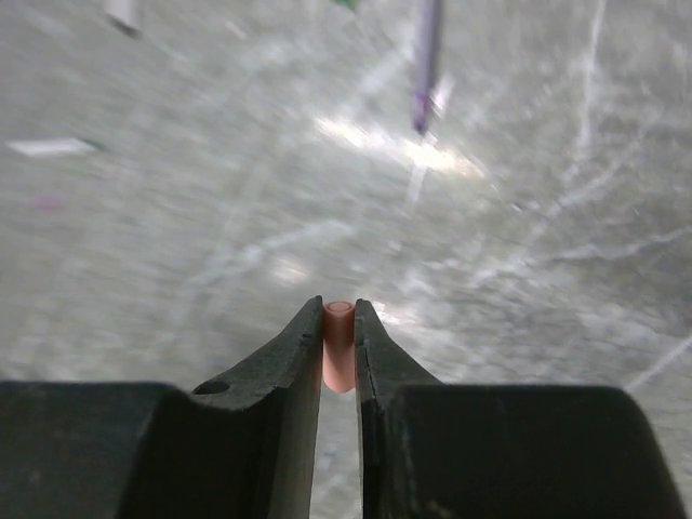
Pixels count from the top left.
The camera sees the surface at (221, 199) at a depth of 36 cm.
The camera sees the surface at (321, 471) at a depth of 35 cm.
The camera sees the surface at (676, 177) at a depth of 24 cm.
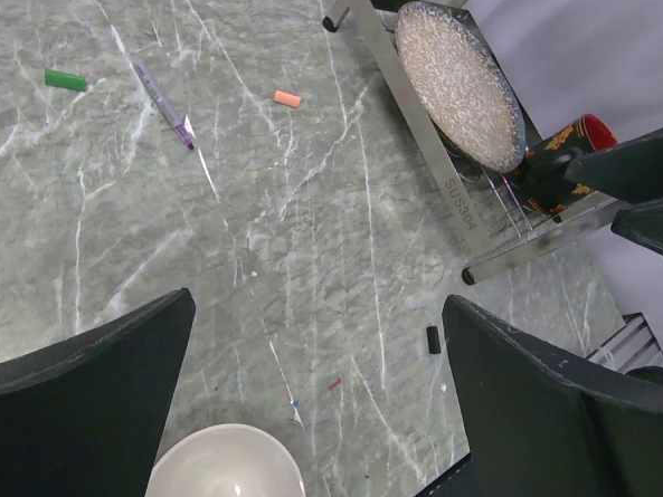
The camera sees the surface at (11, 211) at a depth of 33 cm.
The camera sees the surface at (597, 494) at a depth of 7 cm.
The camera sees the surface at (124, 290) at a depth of 35 cm.
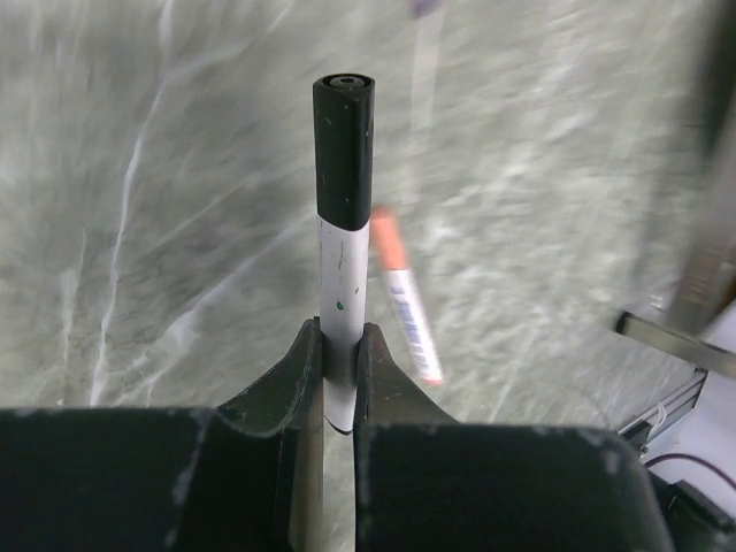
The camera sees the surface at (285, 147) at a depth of 18 cm.
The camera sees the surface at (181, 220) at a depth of 16 cm.
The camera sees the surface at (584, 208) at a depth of 32 cm.
